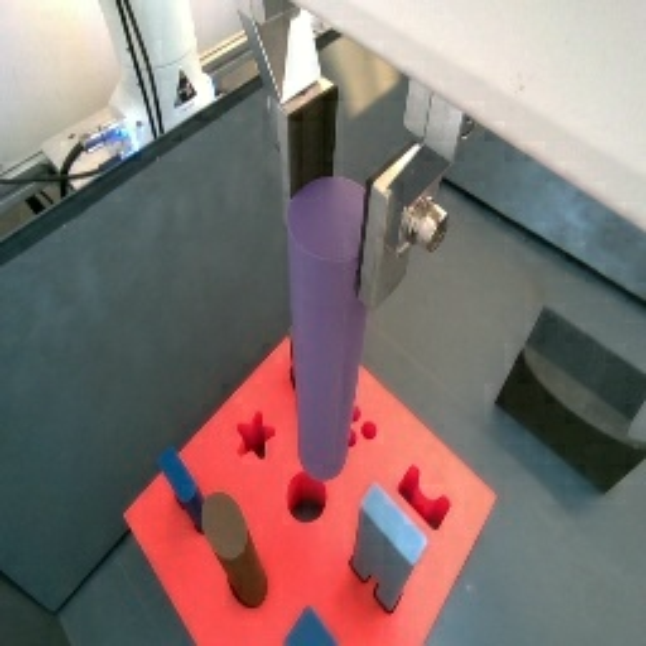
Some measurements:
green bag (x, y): Green bag not found.
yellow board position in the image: Not visible.
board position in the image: [266, 430]
